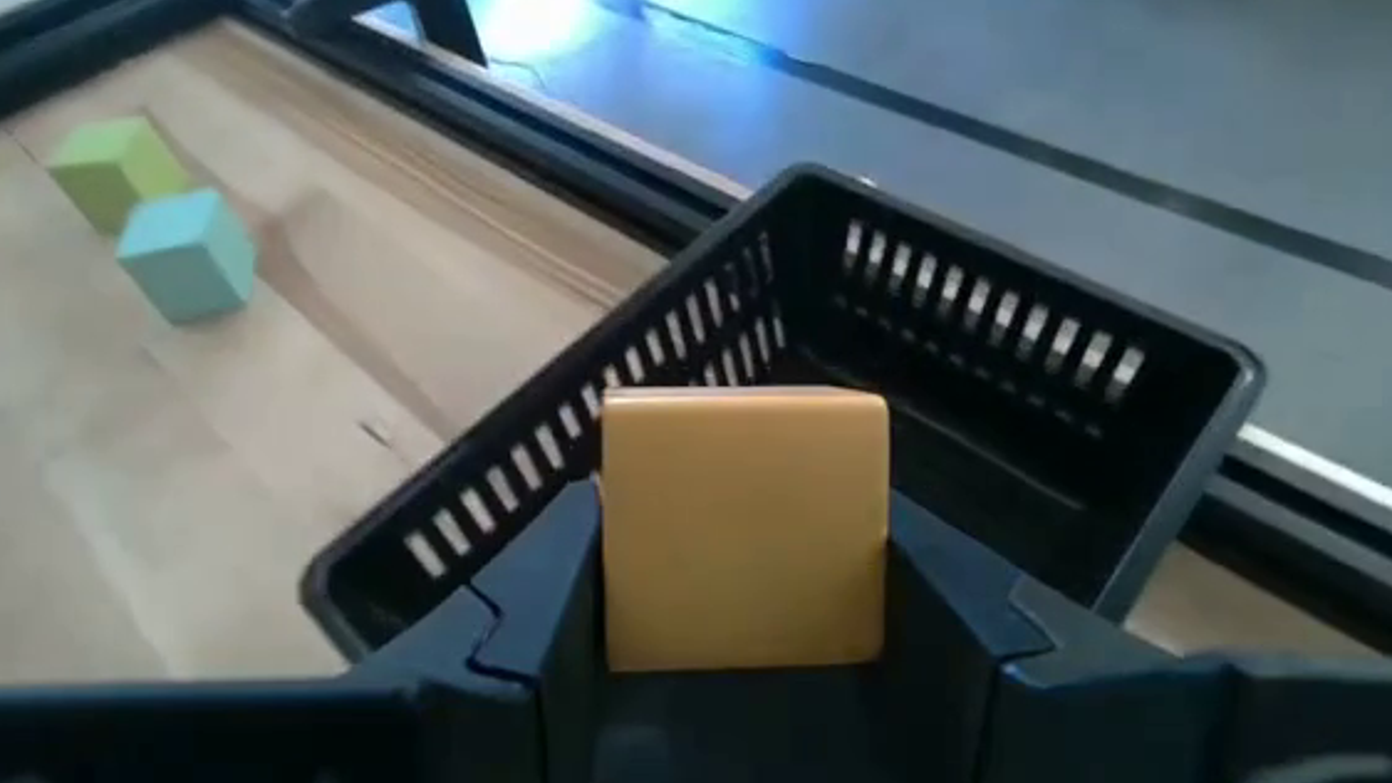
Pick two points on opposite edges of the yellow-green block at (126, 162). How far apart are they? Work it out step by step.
True span ≈ 4.1 cm
Opposite edges: (74, 202), (159, 138)
Span in the image = sqrt((159 - 74)^2 + (202 - 138)^2) = 106 px
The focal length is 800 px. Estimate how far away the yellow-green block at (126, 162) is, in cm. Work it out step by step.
Depth = focal length * true span / span in the image = 800 * 4.1 / 106 = 30.9 cm
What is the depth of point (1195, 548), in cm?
18.6
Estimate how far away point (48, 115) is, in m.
0.393
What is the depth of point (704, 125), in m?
1.860
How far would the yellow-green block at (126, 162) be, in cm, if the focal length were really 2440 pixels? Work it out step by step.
Depth = focal length * true span / span in the image = 2440 * 4.1 / 106 = 94.4 cm
